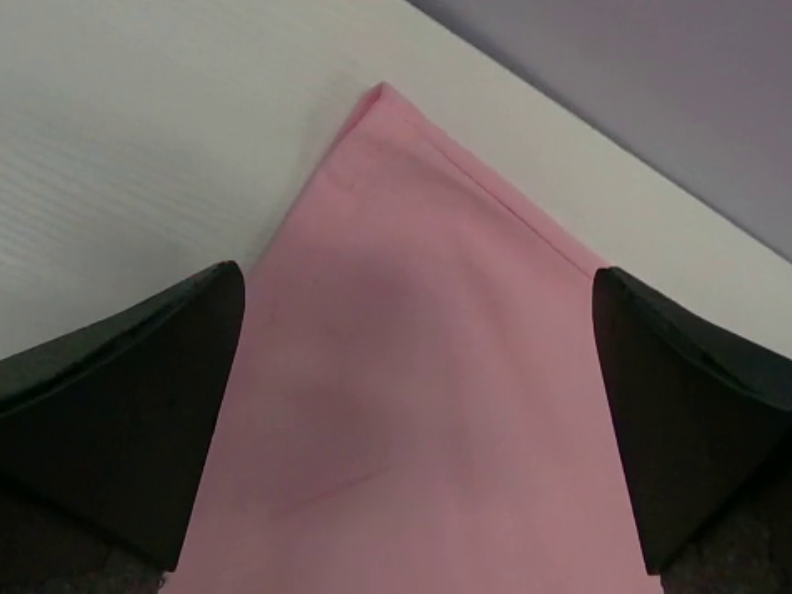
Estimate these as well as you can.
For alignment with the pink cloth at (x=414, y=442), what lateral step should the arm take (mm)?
left 4 mm
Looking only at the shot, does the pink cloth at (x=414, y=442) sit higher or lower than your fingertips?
lower
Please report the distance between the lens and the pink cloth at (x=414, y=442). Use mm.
221 mm
